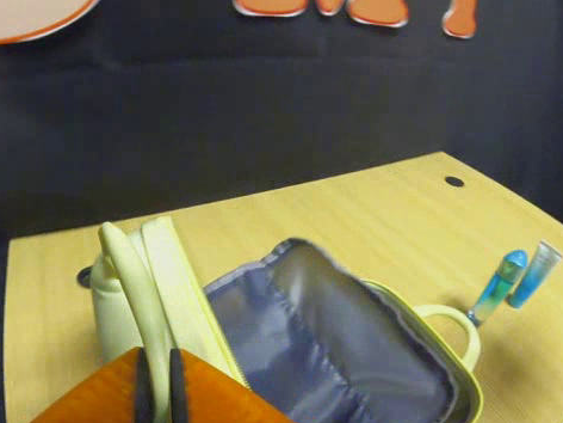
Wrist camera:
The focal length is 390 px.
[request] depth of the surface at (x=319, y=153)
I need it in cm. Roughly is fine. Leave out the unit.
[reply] 83
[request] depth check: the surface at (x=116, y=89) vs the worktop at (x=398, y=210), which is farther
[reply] worktop at (x=398, y=210)
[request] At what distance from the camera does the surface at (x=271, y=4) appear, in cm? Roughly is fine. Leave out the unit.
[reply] 52
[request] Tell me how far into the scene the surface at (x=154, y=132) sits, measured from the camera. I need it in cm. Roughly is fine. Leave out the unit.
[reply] 59
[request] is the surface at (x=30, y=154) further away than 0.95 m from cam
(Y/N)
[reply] N
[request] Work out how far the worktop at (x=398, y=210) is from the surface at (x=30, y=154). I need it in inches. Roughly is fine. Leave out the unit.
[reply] 29
